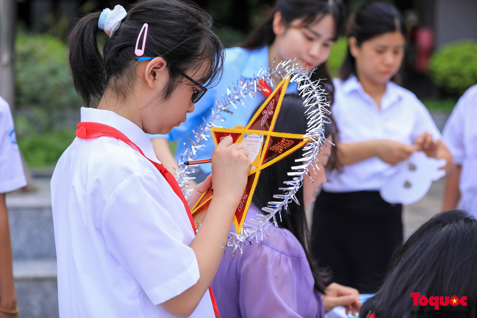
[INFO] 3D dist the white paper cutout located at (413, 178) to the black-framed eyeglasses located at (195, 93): 1.07 meters
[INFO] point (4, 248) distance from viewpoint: 1.49 meters
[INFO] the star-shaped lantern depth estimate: 1.13 meters
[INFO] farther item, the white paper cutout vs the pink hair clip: the white paper cutout
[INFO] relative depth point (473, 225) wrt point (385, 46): -0.90 meters
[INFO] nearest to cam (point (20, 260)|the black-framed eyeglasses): the black-framed eyeglasses
